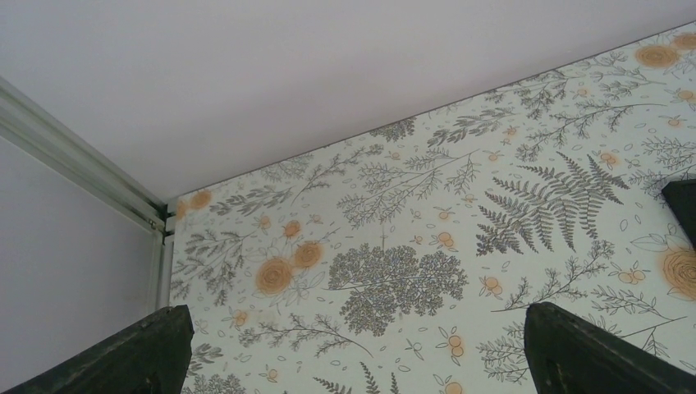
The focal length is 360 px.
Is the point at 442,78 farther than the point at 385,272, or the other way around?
the point at 442,78

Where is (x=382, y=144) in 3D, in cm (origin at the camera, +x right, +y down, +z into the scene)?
(4.0, -6.1, 42.7)

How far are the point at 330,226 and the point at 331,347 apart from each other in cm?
12.2

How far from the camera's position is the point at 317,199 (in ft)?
1.334

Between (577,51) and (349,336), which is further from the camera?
(577,51)

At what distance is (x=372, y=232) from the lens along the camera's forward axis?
367 mm

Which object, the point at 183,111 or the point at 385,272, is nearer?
the point at 385,272

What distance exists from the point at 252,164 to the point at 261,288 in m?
0.177

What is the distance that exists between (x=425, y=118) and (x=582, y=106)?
0.558 ft

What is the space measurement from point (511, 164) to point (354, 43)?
0.206 meters

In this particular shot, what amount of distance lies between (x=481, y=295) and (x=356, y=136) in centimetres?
24.5

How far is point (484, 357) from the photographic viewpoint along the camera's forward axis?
282 mm

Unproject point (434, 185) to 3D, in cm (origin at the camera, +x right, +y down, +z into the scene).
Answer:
(9.1, -1.2, 37.9)

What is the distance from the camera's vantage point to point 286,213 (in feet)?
1.331

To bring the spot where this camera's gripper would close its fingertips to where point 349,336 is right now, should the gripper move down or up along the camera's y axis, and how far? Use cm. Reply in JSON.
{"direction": "down", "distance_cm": 9.1}

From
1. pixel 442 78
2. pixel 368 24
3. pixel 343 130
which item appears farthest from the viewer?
pixel 343 130

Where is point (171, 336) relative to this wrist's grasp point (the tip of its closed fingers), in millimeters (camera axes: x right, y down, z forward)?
(-45, -1, -11)

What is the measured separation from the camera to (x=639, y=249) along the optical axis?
0.975 ft

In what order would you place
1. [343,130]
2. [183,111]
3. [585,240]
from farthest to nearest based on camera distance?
[343,130] → [183,111] → [585,240]

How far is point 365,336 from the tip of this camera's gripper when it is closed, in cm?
23.6

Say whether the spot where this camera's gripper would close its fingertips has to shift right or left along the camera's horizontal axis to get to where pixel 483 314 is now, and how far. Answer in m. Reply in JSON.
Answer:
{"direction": "right", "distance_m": 0.111}

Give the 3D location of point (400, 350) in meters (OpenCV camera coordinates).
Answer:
(0.043, 0.131, 0.300)

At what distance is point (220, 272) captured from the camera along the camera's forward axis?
0.385 m

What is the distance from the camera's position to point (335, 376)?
302 millimetres

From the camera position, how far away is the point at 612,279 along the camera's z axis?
0.290m

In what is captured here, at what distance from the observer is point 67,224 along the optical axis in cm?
36.4

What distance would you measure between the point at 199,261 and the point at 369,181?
8.33 inches
